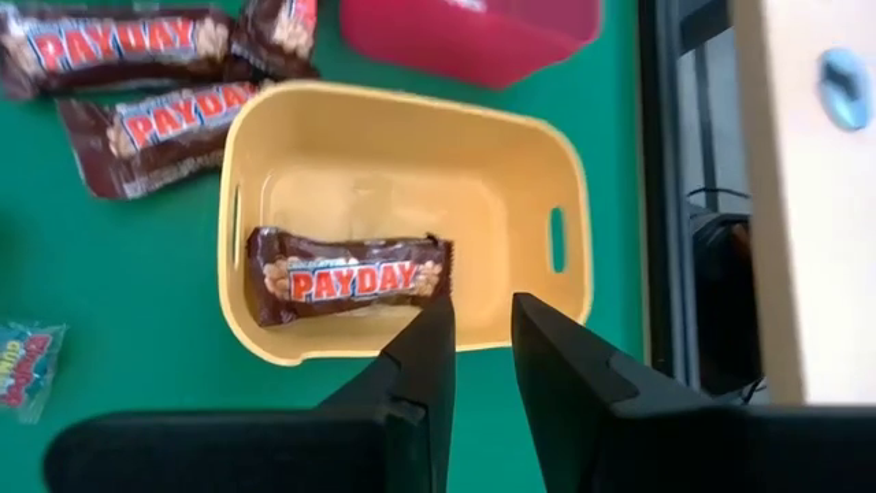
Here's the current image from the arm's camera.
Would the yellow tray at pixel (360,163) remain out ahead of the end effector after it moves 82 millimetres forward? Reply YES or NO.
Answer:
YES
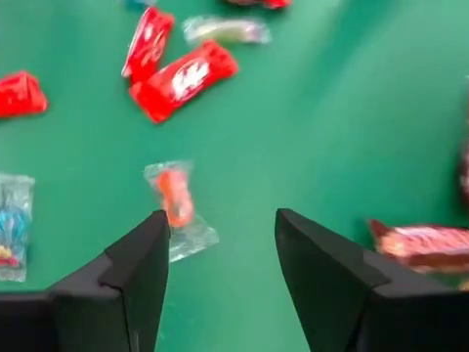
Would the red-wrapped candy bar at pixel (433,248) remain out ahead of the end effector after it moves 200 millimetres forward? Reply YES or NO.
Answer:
NO
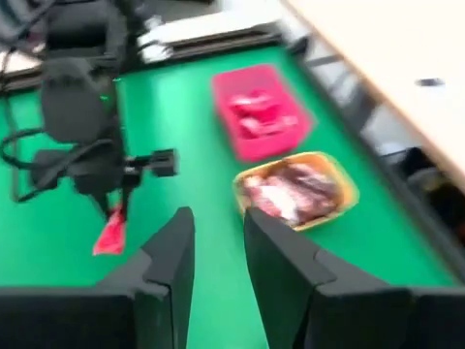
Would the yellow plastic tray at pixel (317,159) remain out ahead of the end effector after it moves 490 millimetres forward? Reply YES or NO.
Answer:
NO
